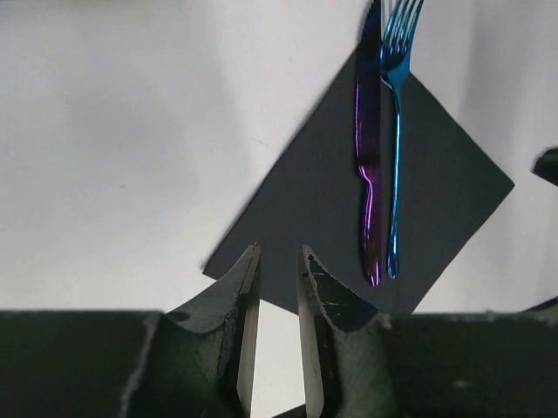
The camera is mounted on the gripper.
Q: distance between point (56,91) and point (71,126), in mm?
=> about 19 millimetres
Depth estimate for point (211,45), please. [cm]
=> about 19.3 centimetres
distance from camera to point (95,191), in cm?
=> about 20.1 centimetres
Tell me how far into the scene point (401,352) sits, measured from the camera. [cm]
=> about 3.6 centimetres
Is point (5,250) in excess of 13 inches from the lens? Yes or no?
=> no
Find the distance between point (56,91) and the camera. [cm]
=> about 17.7 centimetres
